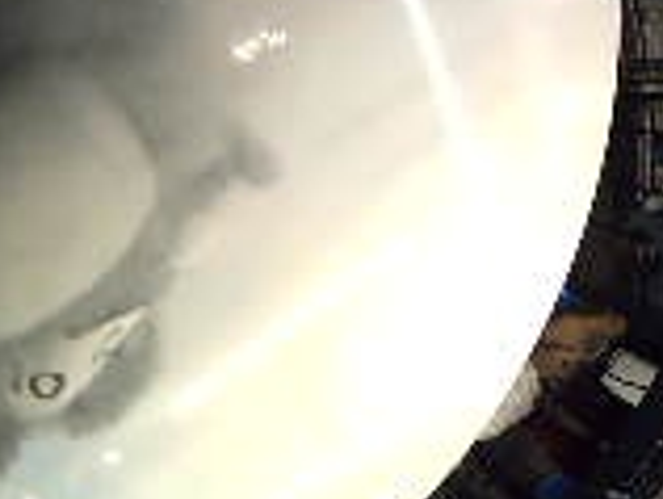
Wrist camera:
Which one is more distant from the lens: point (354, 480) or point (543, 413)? point (543, 413)
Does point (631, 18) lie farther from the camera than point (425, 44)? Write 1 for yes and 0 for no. 1
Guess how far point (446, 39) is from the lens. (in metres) 0.081 m
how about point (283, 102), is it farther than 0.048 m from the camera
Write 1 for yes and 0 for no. 1
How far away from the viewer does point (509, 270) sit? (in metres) 0.121 m
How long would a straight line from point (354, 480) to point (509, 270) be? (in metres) 0.128 m
